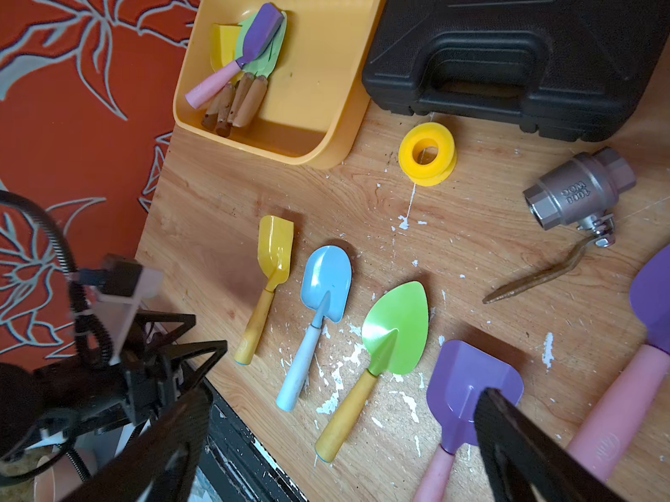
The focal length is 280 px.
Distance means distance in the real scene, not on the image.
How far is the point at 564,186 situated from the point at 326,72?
1.087 feet

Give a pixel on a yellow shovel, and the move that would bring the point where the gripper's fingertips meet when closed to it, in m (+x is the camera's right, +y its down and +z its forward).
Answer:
[274, 256], offset (-0.091, -0.042, 0.316)

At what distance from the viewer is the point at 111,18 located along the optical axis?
20.45 inches

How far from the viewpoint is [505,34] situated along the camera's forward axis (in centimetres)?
22.8

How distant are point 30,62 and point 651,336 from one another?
0.858 meters

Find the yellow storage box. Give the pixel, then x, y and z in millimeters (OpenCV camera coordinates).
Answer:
(322, 86), at (-18, -224, 407)

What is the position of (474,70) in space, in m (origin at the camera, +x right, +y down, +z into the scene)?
(0.136, -0.165, 0.269)

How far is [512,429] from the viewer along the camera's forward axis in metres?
0.077

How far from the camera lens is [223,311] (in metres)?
0.480

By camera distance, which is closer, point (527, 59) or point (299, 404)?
point (527, 59)

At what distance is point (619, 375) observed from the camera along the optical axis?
0.732 ft

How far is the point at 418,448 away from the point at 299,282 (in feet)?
0.761

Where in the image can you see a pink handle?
[261,30]

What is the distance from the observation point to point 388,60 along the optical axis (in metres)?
0.282

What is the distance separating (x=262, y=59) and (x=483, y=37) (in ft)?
1.172

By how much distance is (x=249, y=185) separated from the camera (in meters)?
0.477

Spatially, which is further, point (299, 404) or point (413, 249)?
point (299, 404)

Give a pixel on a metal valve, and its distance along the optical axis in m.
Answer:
[579,191], 0.212 m

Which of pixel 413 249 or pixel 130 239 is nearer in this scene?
pixel 413 249

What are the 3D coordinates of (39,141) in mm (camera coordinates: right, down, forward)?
(-524, -182, 508)

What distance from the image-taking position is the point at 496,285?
274 millimetres
